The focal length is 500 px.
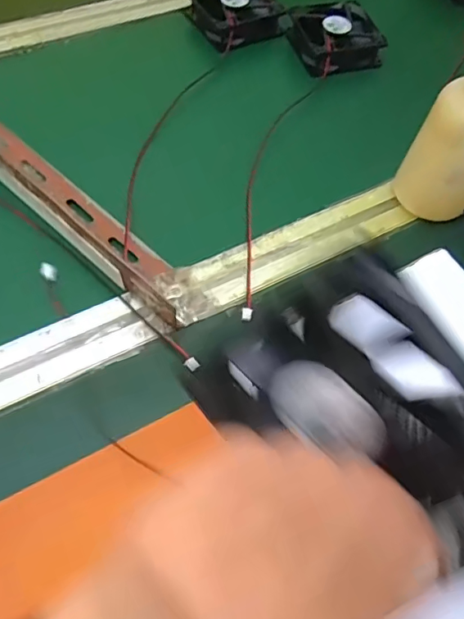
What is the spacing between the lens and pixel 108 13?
53.8cm

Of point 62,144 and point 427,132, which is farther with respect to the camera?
point 62,144

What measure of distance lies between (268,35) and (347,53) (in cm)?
8.9

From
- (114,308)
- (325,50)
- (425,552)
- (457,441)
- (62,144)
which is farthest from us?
(62,144)

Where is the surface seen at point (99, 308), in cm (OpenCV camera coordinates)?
(-9.3, 0.0, 35.4)

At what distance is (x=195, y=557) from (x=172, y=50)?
548 mm

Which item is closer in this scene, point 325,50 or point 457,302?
point 457,302

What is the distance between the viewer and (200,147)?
0.58 m

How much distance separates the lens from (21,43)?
0.50 m

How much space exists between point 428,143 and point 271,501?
33.2 cm

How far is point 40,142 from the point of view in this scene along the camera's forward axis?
1.749ft

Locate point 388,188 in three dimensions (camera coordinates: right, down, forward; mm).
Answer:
(133, -102, 427)

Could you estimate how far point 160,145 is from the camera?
0.57 metres

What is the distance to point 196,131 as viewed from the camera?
57.4 centimetres

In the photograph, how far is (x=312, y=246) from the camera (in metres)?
0.39

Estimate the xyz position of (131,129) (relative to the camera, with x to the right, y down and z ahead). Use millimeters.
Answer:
(-113, -202, 577)

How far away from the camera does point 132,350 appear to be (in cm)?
33.9

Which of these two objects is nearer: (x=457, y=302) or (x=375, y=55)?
(x=457, y=302)

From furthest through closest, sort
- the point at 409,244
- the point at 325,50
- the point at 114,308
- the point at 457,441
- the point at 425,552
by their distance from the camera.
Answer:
the point at 325,50 → the point at 409,244 → the point at 114,308 → the point at 457,441 → the point at 425,552

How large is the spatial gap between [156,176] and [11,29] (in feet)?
0.63

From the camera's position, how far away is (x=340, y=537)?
0.13 meters

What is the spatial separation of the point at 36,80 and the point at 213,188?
0.685ft

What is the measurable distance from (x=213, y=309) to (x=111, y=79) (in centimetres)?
33.3
